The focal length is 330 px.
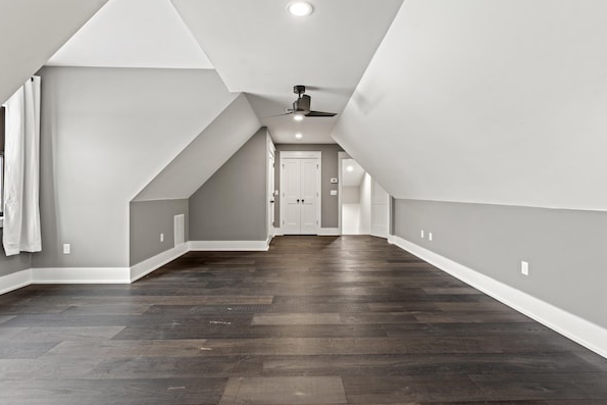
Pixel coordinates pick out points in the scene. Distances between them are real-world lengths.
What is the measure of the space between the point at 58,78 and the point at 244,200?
341cm

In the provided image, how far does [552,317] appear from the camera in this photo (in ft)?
8.91

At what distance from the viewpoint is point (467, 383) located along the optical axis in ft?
6.38

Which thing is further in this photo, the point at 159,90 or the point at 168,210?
the point at 168,210

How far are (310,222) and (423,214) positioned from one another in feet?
11.9

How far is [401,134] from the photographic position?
4.03m

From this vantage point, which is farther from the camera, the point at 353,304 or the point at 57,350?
the point at 353,304

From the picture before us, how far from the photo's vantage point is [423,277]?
14.1 feet

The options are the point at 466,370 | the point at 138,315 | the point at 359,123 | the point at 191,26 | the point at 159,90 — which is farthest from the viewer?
the point at 359,123

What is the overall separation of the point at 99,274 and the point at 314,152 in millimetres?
5799

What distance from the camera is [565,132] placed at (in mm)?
2021

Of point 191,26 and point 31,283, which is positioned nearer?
point 191,26

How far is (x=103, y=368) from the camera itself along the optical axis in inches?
82.9

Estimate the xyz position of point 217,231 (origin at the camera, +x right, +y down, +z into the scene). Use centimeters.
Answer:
(-167, 55, 639)

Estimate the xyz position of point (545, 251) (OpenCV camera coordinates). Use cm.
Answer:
(209, 42, 282)

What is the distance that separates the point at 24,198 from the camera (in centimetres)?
370

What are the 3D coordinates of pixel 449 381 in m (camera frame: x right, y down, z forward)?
(0.87, 1.06, 1.96)

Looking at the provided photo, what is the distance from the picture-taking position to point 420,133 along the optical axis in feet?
11.8

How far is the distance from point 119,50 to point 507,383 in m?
4.24

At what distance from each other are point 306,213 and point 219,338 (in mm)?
6231

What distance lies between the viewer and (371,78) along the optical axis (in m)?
3.46

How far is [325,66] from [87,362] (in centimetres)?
315

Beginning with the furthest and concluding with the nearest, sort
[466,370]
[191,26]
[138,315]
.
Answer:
[138,315]
[191,26]
[466,370]
